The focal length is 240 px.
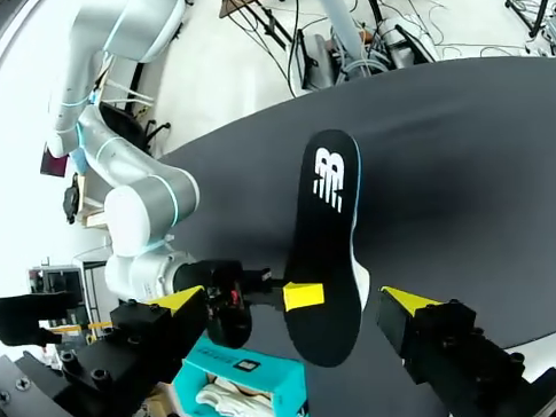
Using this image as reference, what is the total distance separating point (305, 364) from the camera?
1.726 feet

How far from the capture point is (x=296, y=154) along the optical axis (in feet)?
1.890

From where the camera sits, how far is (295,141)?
0.580 metres

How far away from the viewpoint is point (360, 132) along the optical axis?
495 millimetres

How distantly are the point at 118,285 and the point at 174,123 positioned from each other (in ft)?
7.388

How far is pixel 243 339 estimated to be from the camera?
279mm

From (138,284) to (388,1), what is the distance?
2.032 m

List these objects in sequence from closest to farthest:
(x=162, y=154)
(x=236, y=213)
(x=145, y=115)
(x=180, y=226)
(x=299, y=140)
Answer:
(x=299, y=140)
(x=236, y=213)
(x=180, y=226)
(x=162, y=154)
(x=145, y=115)

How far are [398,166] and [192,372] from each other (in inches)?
34.70

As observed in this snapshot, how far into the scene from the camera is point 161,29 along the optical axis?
0.234 meters

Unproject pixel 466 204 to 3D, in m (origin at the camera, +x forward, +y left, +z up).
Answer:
(0.372, -0.368, 0.004)

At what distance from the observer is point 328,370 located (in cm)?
49.4

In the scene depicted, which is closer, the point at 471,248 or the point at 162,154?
the point at 471,248

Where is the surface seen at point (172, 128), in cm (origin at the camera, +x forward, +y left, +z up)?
(220.6, 108.3, 79.4)

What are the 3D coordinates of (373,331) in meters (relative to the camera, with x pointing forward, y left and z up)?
(0.451, -0.202, -0.272)

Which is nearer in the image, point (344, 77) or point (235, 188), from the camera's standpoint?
point (235, 188)

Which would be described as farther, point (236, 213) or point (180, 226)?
point (180, 226)

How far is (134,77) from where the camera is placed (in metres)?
2.846

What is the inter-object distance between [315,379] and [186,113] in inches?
91.15

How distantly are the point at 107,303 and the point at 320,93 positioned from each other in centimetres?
330.5

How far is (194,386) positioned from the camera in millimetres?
645

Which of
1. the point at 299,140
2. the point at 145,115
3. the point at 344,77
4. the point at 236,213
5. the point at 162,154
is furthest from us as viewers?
the point at 145,115

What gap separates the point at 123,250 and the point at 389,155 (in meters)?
0.531
